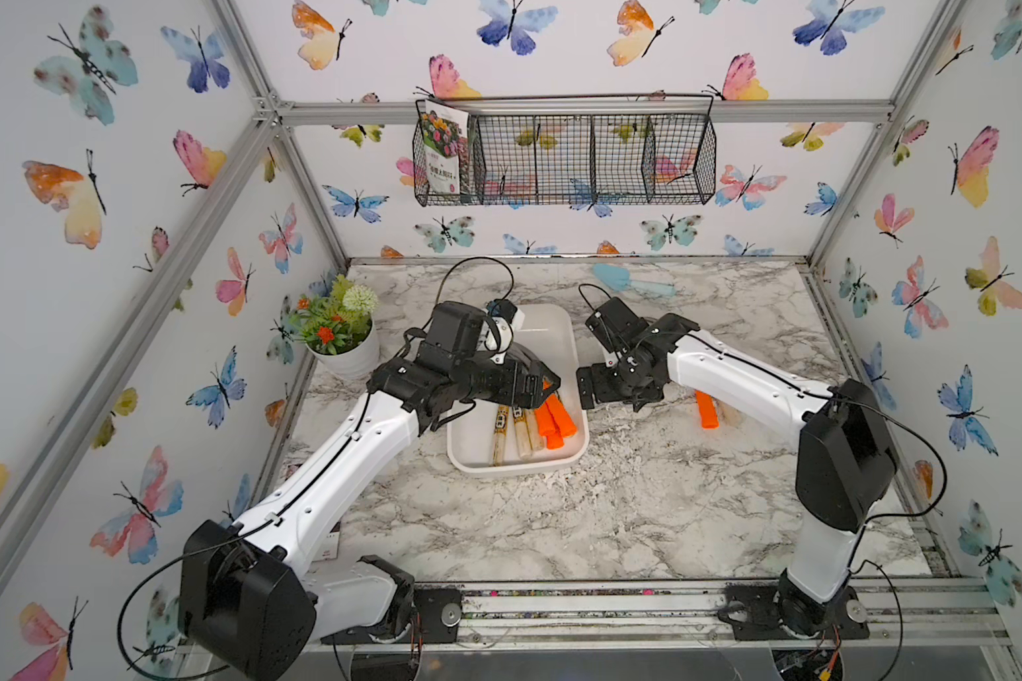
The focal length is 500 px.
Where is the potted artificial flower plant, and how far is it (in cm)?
(338, 331), 91.6 cm
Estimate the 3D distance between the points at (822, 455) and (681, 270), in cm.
79.5
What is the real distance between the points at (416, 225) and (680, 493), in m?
0.832
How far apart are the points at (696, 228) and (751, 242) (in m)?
0.151
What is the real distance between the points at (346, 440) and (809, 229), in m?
1.112
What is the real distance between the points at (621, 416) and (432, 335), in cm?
49.1
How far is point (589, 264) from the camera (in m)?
1.228
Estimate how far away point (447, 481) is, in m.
0.889
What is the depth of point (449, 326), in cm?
59.8
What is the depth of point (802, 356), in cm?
105.9
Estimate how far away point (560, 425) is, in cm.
91.7
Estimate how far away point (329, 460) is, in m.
0.472
